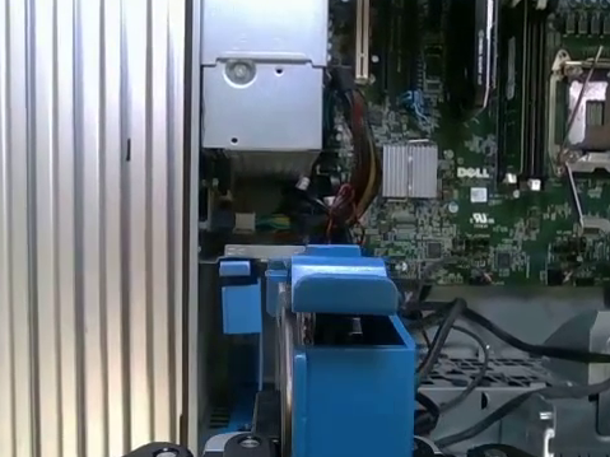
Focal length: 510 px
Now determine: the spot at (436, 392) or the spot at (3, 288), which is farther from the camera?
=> Measured from the camera, the farther of the spot at (436, 392) and the spot at (3, 288) is the spot at (3, 288).
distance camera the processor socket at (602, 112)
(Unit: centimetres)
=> The processor socket at (602, 112) is at a depth of 44.0 cm.
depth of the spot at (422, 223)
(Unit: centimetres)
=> The spot at (422, 223) appears at a camera distance of 42.0 cm.
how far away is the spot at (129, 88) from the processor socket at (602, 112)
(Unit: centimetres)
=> The straight-line distance between the processor socket at (602, 112) and the spot at (129, 88) is 39.5 cm.
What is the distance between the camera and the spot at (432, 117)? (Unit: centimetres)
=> The z-distance from the camera to the spot at (432, 117) is 42.2 cm.
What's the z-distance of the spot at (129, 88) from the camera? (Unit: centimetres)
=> From the viewpoint of this photo, the spot at (129, 88) is 41.6 cm away.
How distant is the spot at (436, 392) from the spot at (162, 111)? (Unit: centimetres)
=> The spot at (436, 392) lies at a distance from the spot at (162, 111) of about 30.4 cm.
